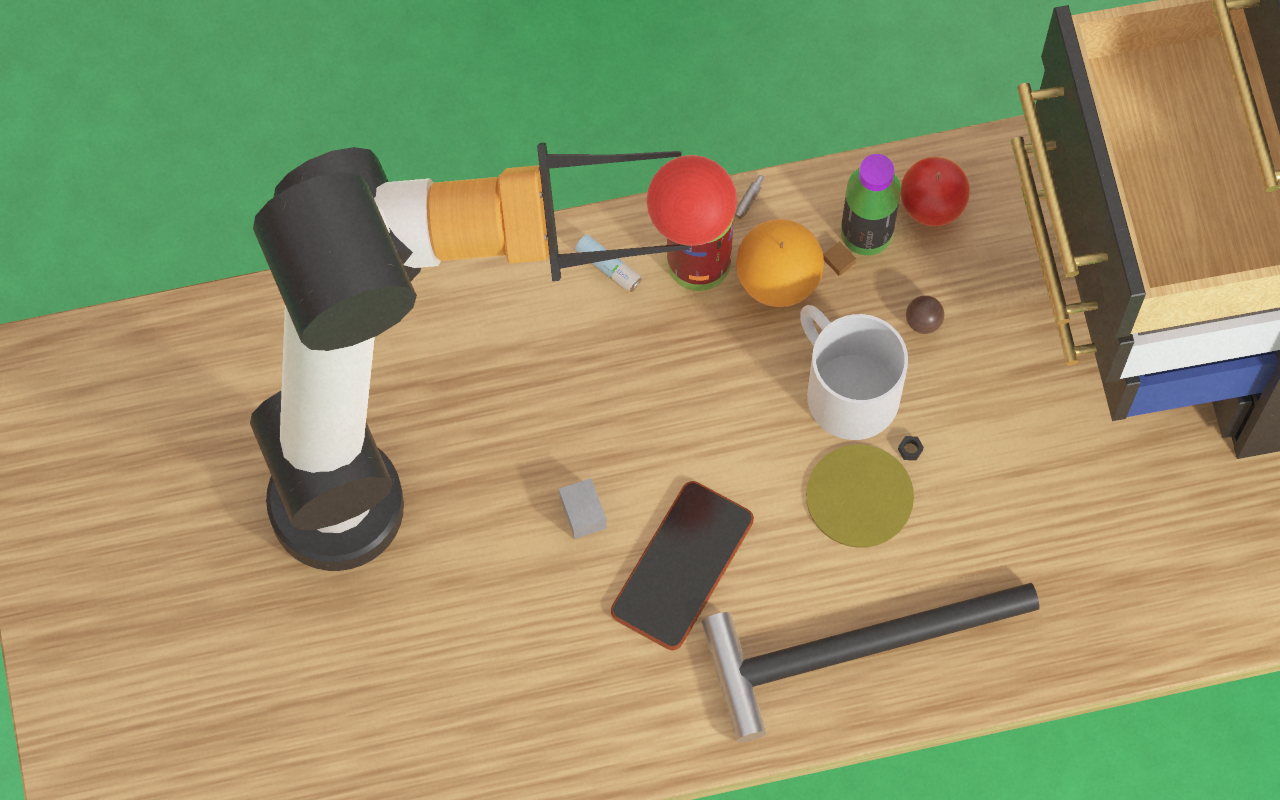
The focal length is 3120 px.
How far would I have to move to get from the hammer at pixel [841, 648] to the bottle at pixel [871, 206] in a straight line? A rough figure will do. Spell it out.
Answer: Thirty-nine centimetres
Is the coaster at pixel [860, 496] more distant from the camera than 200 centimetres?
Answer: Yep
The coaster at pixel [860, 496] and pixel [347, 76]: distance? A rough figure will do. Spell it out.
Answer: One hundred twenty-three centimetres
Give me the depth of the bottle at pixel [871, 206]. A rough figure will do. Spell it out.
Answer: Two hundred seventy-four centimetres
